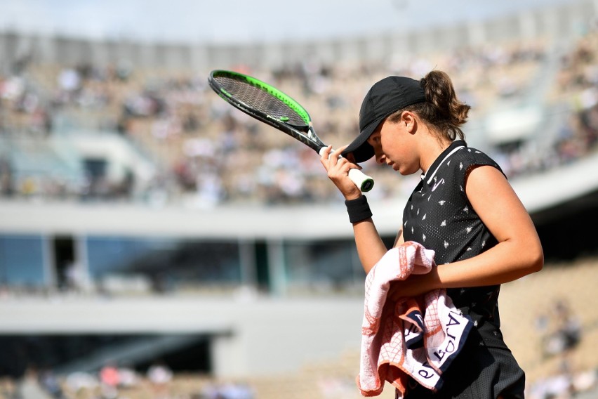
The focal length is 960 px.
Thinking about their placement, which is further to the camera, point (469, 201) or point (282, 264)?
point (282, 264)

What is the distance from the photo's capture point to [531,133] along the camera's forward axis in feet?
82.1

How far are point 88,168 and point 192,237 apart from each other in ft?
11.5

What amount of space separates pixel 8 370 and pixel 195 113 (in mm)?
11257

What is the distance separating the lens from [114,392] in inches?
771

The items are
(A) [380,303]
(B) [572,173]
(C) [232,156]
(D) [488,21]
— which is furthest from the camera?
(D) [488,21]

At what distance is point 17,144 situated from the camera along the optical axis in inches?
971

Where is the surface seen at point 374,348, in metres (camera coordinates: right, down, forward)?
(0.22, 0.43, 2.74)

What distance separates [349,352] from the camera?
905 inches

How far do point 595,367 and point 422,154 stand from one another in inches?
543

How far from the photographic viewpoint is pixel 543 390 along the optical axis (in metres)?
15.0

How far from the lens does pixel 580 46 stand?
28562 mm

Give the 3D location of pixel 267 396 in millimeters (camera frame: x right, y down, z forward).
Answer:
(-669, 4214, 20469)

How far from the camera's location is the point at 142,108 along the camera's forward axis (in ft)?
98.1

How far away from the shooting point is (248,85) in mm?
3781

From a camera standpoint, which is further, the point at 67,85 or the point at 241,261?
the point at 67,85

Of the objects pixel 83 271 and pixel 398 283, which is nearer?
pixel 398 283

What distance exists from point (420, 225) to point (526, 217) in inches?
12.7

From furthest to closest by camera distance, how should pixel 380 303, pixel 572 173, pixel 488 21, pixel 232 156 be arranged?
pixel 488 21 > pixel 232 156 > pixel 572 173 > pixel 380 303

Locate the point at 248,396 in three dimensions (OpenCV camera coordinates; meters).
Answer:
(-1.05, 4.07, 19.77)

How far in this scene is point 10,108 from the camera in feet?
91.2

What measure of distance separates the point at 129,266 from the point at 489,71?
14.6 m

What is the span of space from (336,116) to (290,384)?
12.9 m
